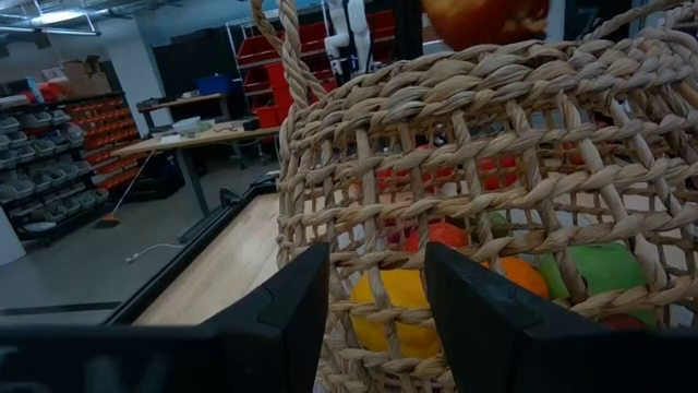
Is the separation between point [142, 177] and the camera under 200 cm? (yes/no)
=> no
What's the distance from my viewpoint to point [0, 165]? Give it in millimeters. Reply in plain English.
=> The distance from the camera to point [0, 165] is 3087 mm.
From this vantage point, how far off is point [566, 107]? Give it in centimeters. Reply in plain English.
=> From where the picture was taken, point [566, 107] is about 13.1 cm away.
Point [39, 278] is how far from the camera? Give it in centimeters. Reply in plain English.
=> Seen from the camera, point [39, 278] lies at a depth of 261.2 cm.
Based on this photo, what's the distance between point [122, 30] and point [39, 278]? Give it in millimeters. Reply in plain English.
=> Measured point to point, point [122, 30] and point [39, 278] are 3423 mm apart.
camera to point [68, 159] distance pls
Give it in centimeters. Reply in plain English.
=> The depth of point [68, 159] is 364.5 cm.
